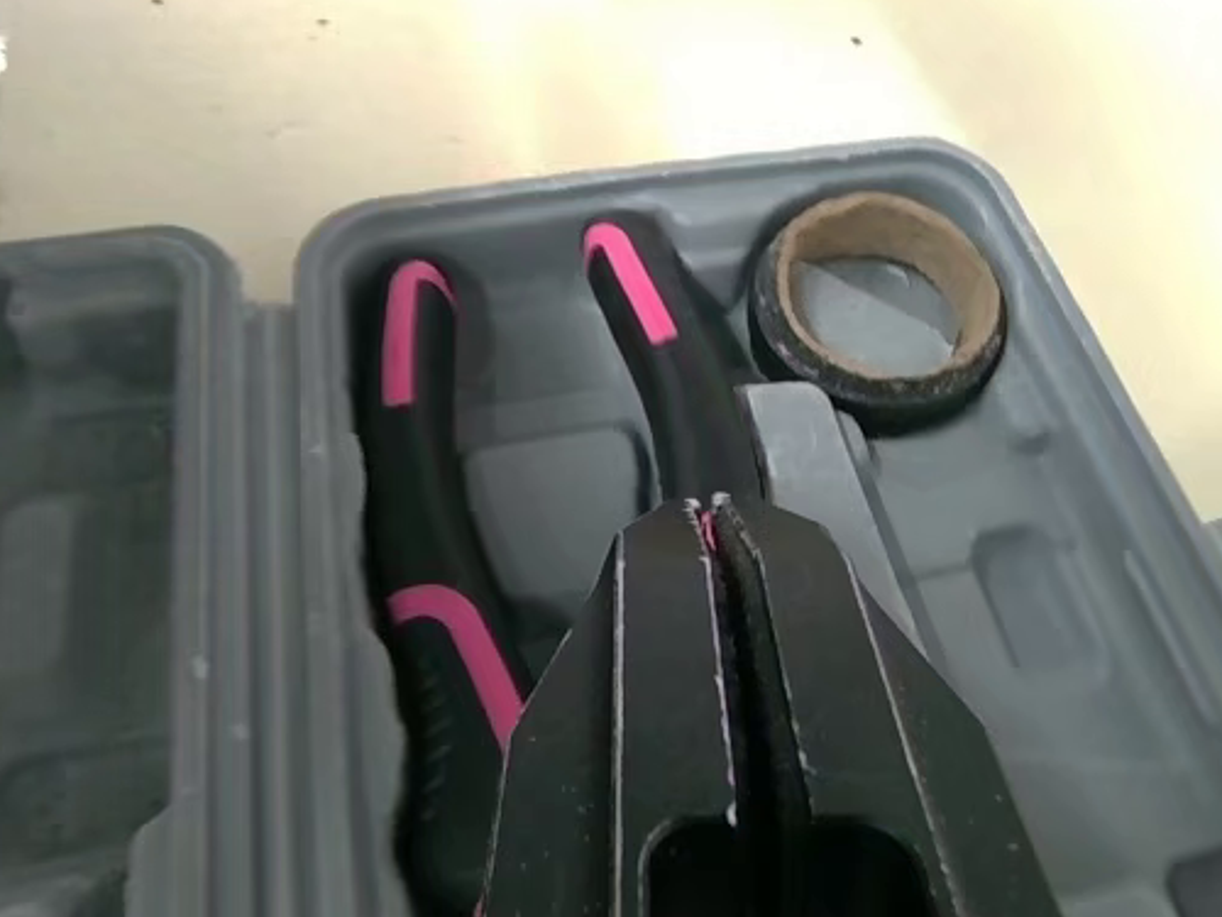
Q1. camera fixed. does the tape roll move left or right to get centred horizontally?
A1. left

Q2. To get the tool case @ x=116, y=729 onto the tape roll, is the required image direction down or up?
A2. up

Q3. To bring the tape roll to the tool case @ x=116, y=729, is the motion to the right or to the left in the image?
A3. left

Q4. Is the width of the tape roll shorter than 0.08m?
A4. yes

